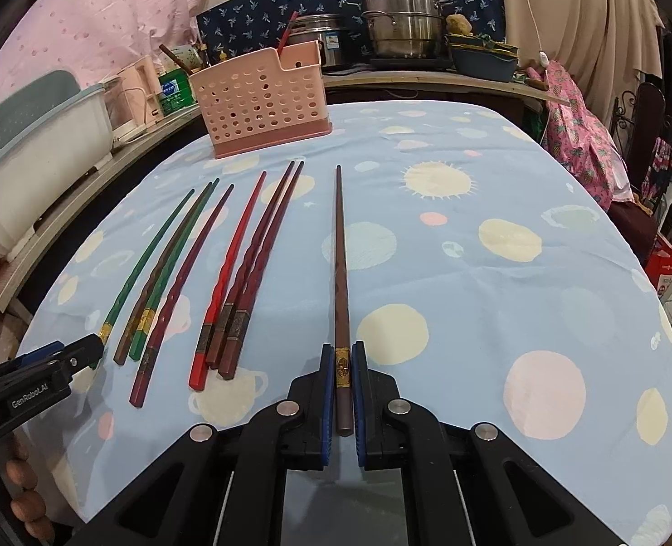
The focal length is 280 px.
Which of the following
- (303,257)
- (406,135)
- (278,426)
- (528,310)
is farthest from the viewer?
(406,135)

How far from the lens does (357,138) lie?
32.8 cm

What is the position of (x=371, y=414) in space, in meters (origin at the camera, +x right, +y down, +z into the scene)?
(0.009, 0.038, 0.069)

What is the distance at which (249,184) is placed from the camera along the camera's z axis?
28.2cm

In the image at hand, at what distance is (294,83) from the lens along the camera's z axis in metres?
0.313

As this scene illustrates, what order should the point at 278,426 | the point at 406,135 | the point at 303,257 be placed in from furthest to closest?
the point at 406,135 > the point at 303,257 > the point at 278,426

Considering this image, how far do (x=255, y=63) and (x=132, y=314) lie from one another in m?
0.331

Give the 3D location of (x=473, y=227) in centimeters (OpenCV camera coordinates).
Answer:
(9.6, -3.2, 17.8)

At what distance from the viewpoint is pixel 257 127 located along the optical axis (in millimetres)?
355

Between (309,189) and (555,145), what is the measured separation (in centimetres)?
92.6

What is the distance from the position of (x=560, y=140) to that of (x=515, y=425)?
994mm

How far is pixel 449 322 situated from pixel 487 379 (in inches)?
1.40

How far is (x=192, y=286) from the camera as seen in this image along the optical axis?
0.604ft

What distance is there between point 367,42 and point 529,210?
1293 mm

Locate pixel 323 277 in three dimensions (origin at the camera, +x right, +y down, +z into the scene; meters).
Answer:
(-0.007, 0.003, 0.169)

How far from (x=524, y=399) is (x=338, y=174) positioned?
0.234 metres

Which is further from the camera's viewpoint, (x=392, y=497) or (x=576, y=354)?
(x=576, y=354)

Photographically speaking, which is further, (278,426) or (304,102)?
(304,102)

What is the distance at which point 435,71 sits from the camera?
2.393ft

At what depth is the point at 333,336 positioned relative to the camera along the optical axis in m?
0.139

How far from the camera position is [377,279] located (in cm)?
16.0

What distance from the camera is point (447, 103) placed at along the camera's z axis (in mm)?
460

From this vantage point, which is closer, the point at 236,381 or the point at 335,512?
the point at 335,512
